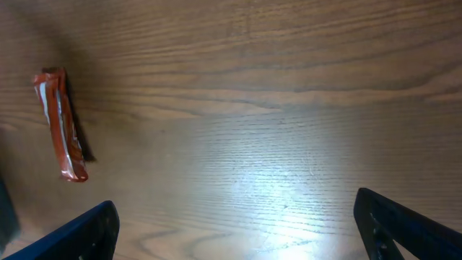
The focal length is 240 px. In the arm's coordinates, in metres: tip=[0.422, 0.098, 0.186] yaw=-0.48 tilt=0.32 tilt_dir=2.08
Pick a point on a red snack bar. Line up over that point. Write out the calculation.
Red snack bar: at (50, 80)
Spot straight below the gripper: (274, 119)
Error right in the image ~ -0.312 m
Error up in the image ~ 0.041 m
Image right, in the arm's axes = (cos(yaw), sin(yaw)) = (cos(-0.48), sin(-0.48)) = (0.887, -0.462)
Image up, in the arm's axes = (-sin(yaw), cos(yaw)) = (0.462, 0.887)
Move = error right * image right + error up * image up = -0.312 * (0.887, -0.462) + 0.041 * (0.462, 0.887) = (-0.258, 0.181) m
Goal = tip + move = (0.422, 0.098) + (-0.258, 0.181) = (0.164, 0.279) m
Distance to move = sqrt((-0.258)**2 + 0.181**2) = 0.315 m
Lined up to begin with (within 0.02 m)? 0.315 >= 0.02, so no
